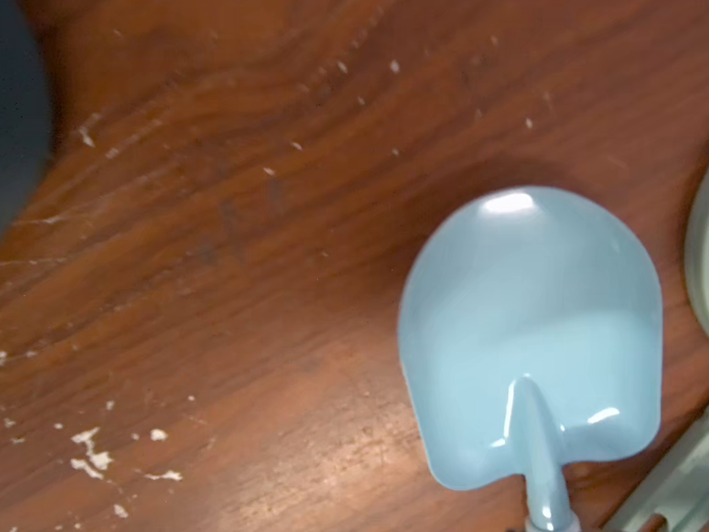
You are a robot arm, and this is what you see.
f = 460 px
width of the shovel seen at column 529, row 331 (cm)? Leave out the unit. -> 9.0
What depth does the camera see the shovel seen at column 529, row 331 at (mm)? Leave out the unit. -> 143
